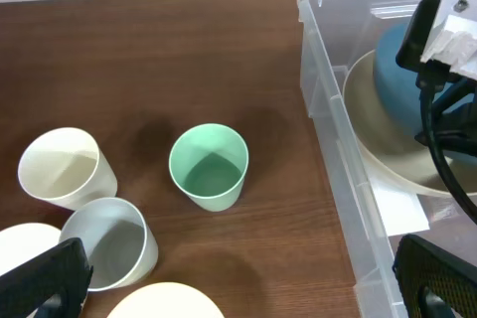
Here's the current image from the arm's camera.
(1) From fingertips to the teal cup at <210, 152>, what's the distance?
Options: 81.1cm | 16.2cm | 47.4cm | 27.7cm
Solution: 27.7cm
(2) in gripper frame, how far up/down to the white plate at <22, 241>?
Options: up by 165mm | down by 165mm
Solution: down by 165mm
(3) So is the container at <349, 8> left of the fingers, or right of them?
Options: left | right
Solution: right
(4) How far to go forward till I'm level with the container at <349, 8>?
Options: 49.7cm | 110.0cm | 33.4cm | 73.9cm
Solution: 33.4cm
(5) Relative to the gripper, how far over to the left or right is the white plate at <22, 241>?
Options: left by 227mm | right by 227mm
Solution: left by 227mm
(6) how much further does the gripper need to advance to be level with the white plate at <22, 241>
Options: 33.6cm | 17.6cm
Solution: 17.6cm
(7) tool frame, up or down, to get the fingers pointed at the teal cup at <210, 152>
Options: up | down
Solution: down
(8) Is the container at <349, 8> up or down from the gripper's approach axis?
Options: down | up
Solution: up
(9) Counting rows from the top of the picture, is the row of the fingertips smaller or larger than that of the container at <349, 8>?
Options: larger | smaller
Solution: larger
